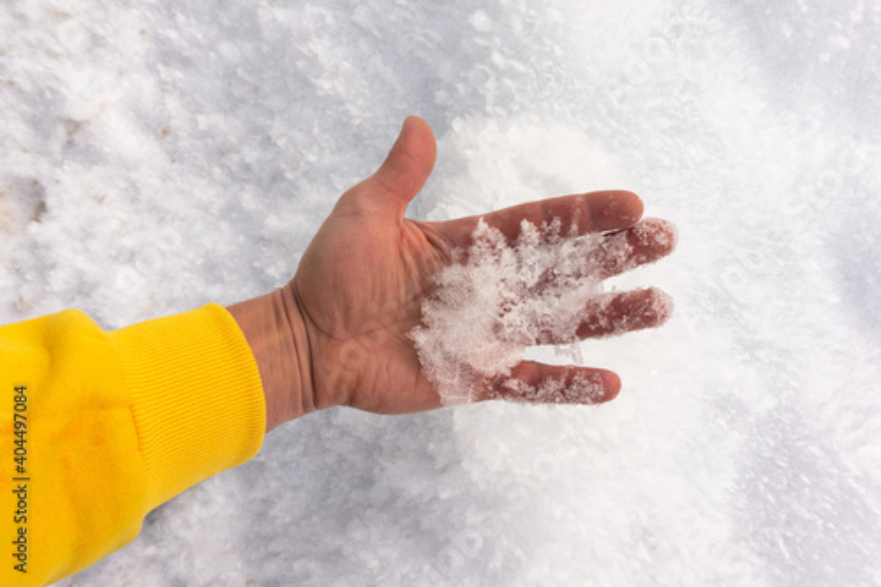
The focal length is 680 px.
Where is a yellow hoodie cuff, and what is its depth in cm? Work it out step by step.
Position in the image: (191, 397)
Opposite edges: (185, 314), (196, 482)
Size in the image = sqrt((196 - 185)**2 + (482 - 314)**2) = 168 px
Real size ~ 8.3 cm
Distance from the camera = focal length * real size / size in the image = 680 * 8.3 / 168 = 33.6 cm
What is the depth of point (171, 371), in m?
0.33
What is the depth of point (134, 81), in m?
0.42
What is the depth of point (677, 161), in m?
0.46
